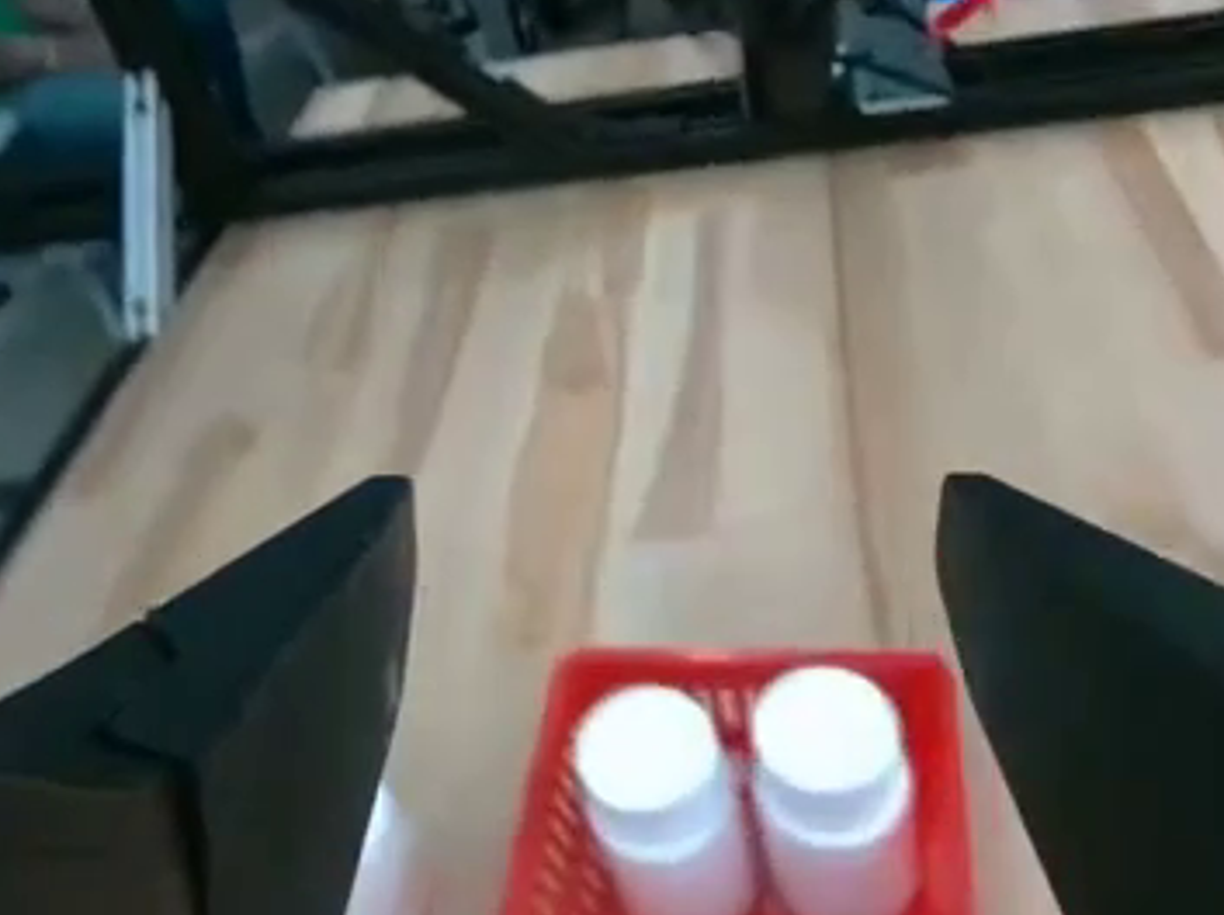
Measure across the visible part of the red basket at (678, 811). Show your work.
Physical size ≈ 11.3 cm
Opposite edges: (521, 811), (965, 811)
Size in pixels = 965 - 521 = 444 px
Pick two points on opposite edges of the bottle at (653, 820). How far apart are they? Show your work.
Physical size ≈ 3.6 cm
Opposite edges: (598, 839), (732, 794)
Size in pixels = sqrt((732 - 598)^2 + (839 - 794)^2) = 141 px
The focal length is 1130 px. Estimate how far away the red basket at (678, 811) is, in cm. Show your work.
Distance = focal length * physical size / size in pixels = 1130 * 11.3 / 444 = 28.8 cm
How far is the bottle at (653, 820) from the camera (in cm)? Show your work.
Distance = focal length * physical size / size in pixels = 1130 * 3.6 / 141 = 28.9 cm
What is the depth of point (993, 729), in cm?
9.6
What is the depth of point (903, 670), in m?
0.305
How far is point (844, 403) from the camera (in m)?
0.478
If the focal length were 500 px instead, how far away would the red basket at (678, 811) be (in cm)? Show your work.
Distance = focal length * physical size / size in pixels = 500 * 11.3 / 444 = 12.7 cm
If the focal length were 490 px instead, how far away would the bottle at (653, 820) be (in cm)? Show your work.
Distance = focal length * physical size / size in pixels = 490 * 3.6 / 141 = 12.5 cm
